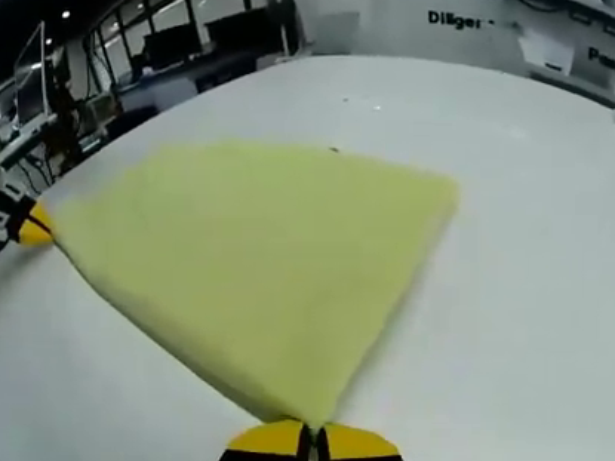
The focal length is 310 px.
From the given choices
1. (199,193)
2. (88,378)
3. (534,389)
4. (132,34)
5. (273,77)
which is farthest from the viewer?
(132,34)

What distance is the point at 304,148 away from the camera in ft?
1.029

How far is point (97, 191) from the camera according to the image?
360mm

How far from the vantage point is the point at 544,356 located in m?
0.112

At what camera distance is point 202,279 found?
18.3cm

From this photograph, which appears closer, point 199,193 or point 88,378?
point 88,378

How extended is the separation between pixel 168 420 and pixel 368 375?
97 mm

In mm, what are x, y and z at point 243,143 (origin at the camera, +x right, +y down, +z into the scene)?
(-75, -106, 360)

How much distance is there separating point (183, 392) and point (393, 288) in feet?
0.392

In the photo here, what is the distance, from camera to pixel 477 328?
134 mm

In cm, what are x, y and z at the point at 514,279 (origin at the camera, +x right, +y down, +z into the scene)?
(12.2, 2.4, 15.4)

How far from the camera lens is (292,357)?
13.3cm

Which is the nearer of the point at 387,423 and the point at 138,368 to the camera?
the point at 387,423

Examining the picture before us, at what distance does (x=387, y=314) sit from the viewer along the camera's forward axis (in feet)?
0.477

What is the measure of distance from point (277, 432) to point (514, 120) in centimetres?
47.6

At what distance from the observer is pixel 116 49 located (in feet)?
13.891

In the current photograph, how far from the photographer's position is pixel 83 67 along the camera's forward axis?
13.892ft

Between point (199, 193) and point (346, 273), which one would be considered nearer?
point (346, 273)

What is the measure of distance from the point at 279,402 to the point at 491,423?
93 millimetres

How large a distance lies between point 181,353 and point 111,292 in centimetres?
9.0

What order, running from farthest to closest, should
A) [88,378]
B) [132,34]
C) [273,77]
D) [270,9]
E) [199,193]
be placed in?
[132,34]
[270,9]
[273,77]
[199,193]
[88,378]

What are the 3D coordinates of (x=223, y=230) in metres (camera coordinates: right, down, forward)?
(-0.060, -0.001, 0.219)

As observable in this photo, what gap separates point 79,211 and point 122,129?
2450mm
